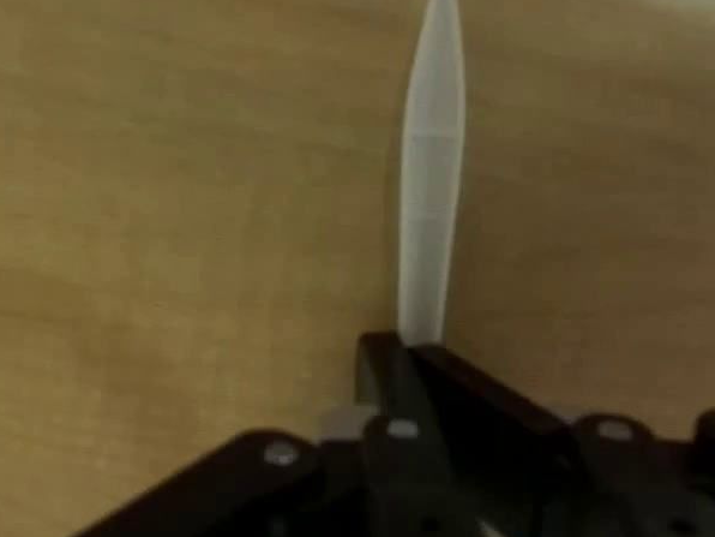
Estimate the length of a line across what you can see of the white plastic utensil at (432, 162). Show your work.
True span ~ 1.1 cm
Edges: (400, 160), (461, 165)
Span in pixels = sqrt((461 - 400)**2 + (165 - 160)**2) = 61 px
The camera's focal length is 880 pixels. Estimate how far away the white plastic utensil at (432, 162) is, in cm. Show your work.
Distance = focal length * true span / span in pixels = 880 * 1.1 / 61 = 15.9 cm
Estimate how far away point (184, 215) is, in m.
0.18
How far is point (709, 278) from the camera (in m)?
0.16
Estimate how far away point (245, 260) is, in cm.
17.5
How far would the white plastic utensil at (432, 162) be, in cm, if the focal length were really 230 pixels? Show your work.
Distance = focal length * true span / span in pixels = 230 * 1.1 / 61 = 4.1 cm
